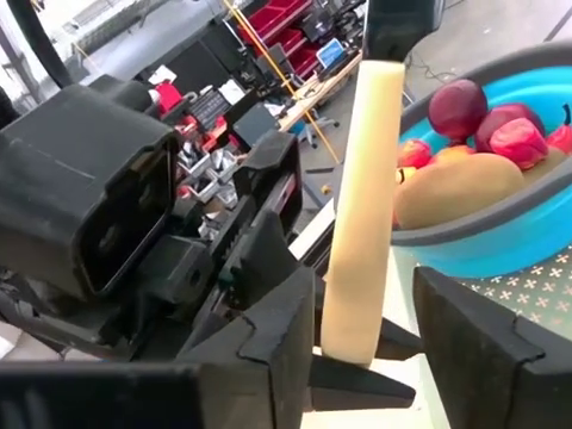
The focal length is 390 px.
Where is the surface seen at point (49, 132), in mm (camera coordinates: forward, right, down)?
(114, -66, -23)

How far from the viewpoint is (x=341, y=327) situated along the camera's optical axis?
0.384 ft

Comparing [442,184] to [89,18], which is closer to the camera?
[442,184]

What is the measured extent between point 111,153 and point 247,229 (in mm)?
67

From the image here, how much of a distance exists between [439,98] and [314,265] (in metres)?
0.436

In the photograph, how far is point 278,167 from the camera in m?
0.185

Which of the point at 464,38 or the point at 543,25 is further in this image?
the point at 464,38

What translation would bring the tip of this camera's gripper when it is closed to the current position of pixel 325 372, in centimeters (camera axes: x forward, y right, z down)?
(2.2, -0.8, 3.4)

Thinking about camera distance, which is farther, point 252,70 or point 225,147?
point 252,70

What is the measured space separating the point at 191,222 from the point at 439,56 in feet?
14.734

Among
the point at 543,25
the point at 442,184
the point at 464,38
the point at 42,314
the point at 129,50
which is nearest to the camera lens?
the point at 42,314

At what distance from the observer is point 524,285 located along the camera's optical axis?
225 mm

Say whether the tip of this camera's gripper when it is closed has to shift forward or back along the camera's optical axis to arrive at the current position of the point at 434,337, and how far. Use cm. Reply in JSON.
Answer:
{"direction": "back", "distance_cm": 2.1}

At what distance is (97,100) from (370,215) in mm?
91

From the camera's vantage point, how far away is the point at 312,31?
452.7 cm

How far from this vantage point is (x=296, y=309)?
7.7 cm

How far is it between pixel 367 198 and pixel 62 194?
0.264ft

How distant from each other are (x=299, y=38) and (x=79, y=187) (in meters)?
4.965

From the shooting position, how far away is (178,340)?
0.141m

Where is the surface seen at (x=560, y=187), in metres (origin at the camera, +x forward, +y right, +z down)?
(0.166, 0.128, -0.013)

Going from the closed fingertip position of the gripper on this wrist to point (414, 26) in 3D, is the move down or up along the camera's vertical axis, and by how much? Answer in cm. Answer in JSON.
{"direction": "up", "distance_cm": 6.9}

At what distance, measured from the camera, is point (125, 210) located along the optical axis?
12.2cm

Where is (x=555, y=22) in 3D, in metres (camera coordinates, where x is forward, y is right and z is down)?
(2.794, 2.112, -1.512)

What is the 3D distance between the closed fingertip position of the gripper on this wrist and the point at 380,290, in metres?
0.008

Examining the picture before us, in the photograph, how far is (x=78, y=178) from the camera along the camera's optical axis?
108 millimetres

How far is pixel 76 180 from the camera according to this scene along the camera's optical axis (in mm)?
108

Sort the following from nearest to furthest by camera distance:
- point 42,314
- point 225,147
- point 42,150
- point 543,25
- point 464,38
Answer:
point 42,150
point 42,314
point 225,147
point 543,25
point 464,38
